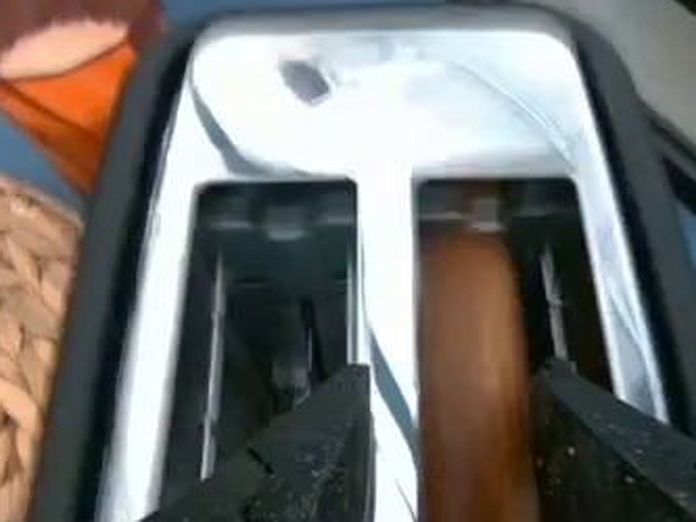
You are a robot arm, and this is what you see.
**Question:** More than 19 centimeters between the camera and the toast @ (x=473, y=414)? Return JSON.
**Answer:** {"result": false}

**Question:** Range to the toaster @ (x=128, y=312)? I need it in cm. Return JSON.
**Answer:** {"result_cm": 12.8}

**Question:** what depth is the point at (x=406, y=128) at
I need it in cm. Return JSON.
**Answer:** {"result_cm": 14.1}

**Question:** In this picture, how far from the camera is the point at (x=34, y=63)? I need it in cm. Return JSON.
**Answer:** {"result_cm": 30.4}

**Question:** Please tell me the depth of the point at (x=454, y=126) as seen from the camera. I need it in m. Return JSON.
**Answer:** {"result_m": 0.141}

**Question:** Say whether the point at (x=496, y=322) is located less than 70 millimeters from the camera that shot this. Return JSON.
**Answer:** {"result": false}

